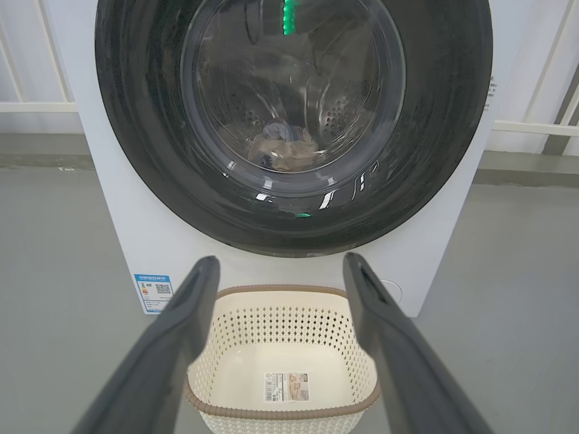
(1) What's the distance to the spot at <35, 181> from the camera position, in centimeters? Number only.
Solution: 108.0
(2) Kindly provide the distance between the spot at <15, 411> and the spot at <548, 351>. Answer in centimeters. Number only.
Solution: 95.3
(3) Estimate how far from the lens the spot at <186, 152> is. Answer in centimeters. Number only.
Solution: 42.3
